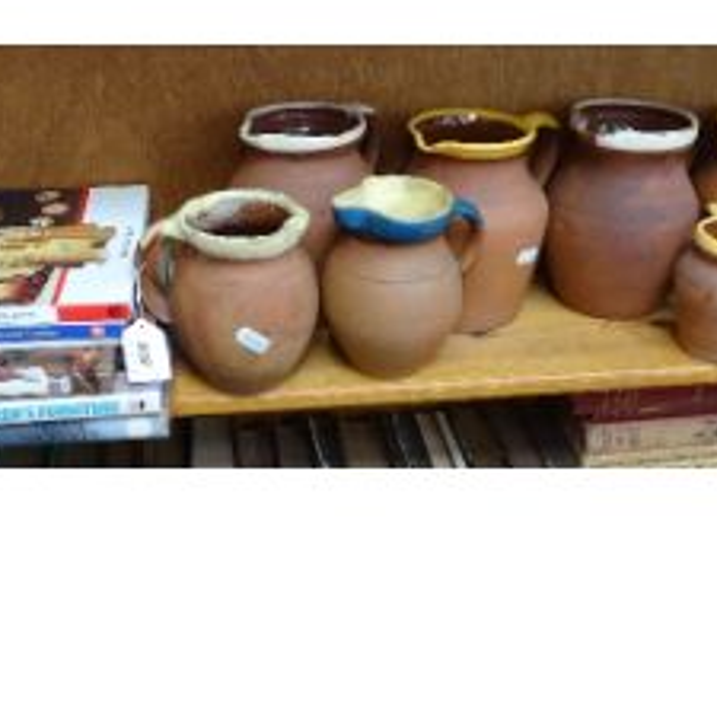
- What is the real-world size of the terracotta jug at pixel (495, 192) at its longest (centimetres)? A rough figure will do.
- It's about 14 centimetres long.
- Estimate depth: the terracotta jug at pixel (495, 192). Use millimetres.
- The camera is 912 millimetres from the terracotta jug at pixel (495, 192).
